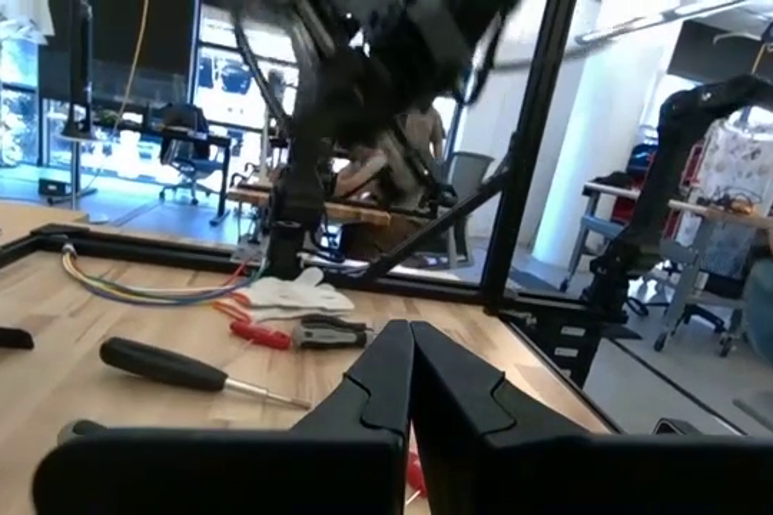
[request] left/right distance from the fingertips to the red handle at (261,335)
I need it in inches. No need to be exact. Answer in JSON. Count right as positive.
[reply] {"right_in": -5}
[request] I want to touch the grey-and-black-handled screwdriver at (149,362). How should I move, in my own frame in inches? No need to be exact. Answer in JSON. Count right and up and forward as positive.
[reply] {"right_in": -8, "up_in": -7, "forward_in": 10}
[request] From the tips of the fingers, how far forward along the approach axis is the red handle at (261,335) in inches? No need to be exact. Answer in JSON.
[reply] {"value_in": 15}
